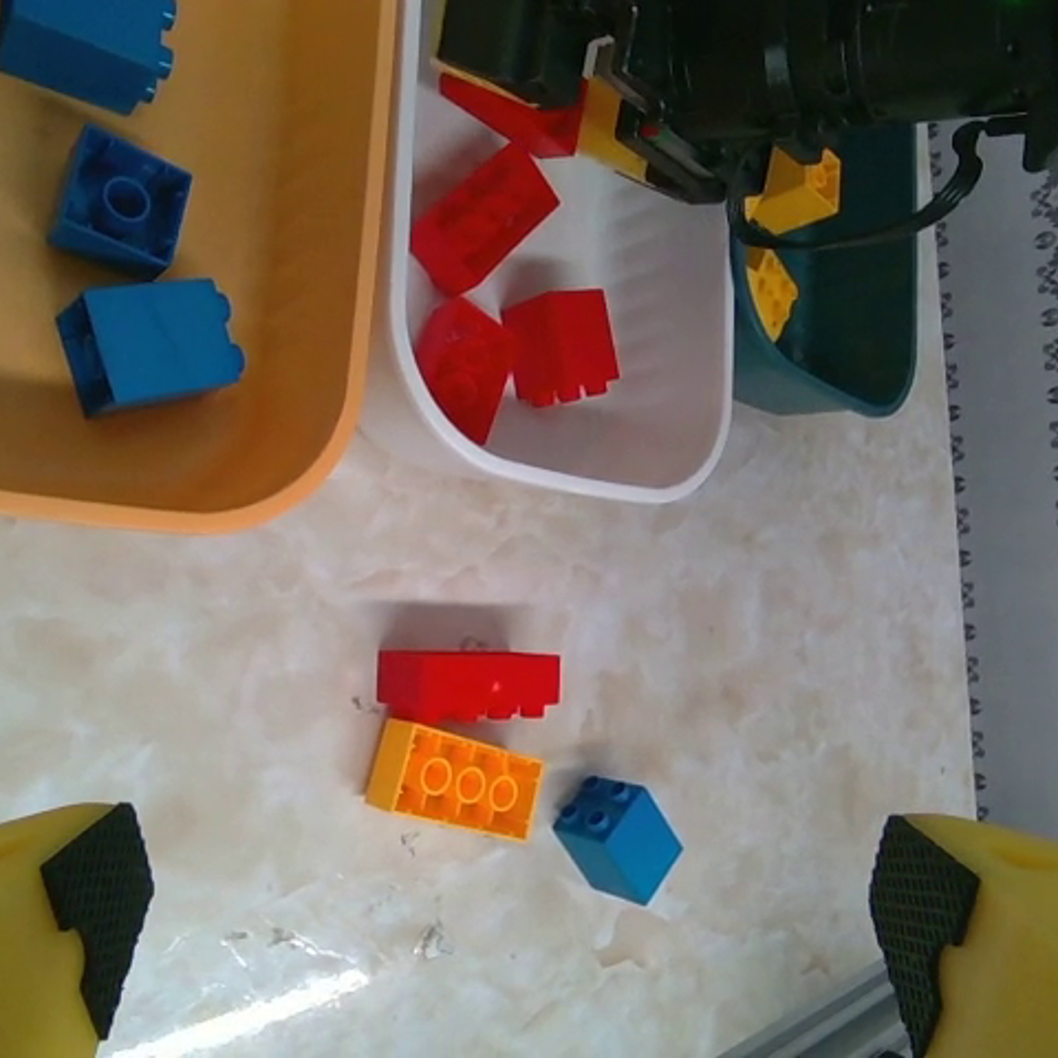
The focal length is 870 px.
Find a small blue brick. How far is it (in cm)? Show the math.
Pixel: (148, 342)
Opposite edges: (66, 358), (226, 326)
Size in pixels = √((226 - 66)² + (358 - 326)²) = 163 px
True size ≈ 4.8 cm
Depth = focal length · true size / size in pixels = 870 · 4.8 / 163 = 25.6 cm
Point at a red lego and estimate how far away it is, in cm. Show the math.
Pixel: (477, 225)
Opposite edges: (455, 187), (509, 251)
Size in pixels = √((509 - 455)² + (251 - 187)²) = 84 px
True size ≈ 3.2 cm
Depth = focal length · true size / size in pixels = 870 · 3.2 / 84 = 33.1 cm
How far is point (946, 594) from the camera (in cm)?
60.4
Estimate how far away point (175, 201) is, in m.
0.26
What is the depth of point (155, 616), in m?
0.27
